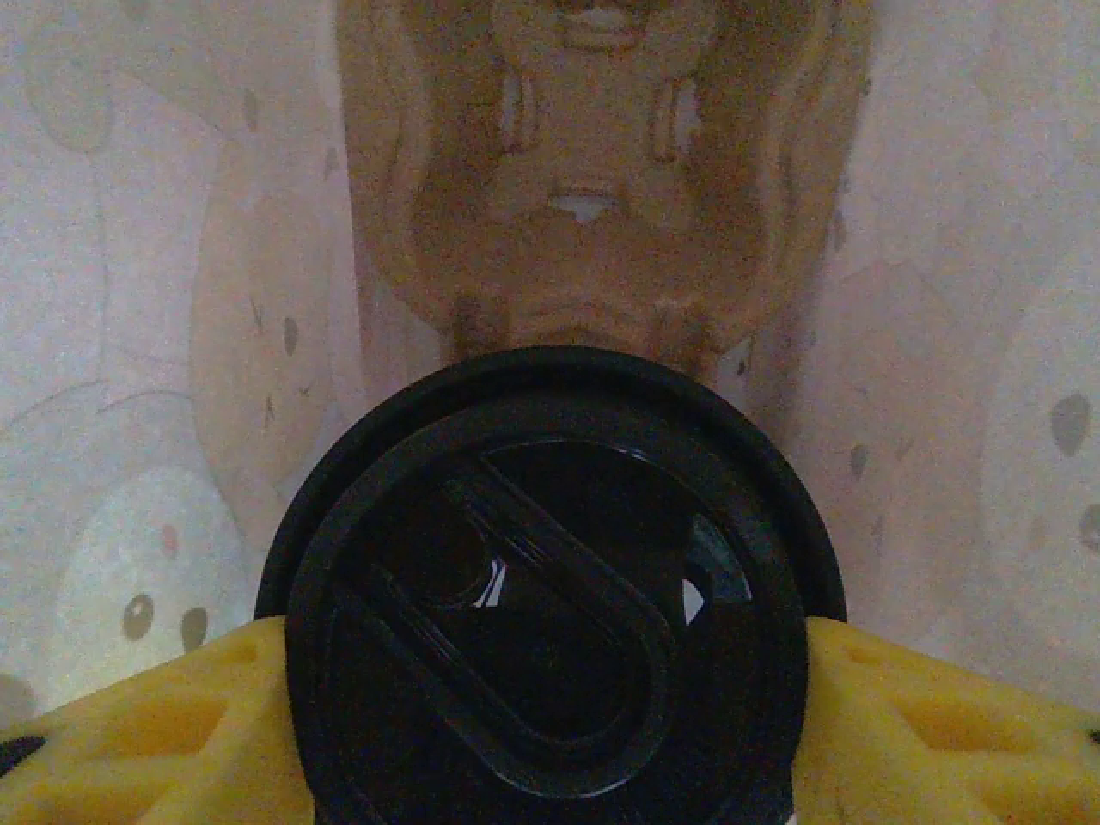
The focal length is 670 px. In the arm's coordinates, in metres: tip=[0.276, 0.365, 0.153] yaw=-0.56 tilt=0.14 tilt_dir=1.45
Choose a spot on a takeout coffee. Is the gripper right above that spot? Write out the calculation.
Takeout coffee: at (547, 585)
Where the gripper would land: (559, 659)
Error right in the image ≈ -0.001 m
Error up in the image ≈ 0.013 m
Image right, in the arm's axes = (cos(yaw), sin(yaw)) = (cos(-0.56), sin(-0.56)) = (0.847, -0.531)
Image up, in the arm's axes = (-sin(yaw), cos(yaw)) = (0.531, 0.847)
Move = error right × image right + error up × image up = -0.001 × (0.847, -0.531) + 0.013 × (0.531, 0.847) = (0.006, 0.012) m
New position = tip + move = (0.276, 0.365) + (0.006, 0.012) = (0.282, 0.377) m
Length of the move = √(0.006² + 0.012²) = 0.013 m
Lined up (within 0.02 m)? 0.013 < 0.02, so yes
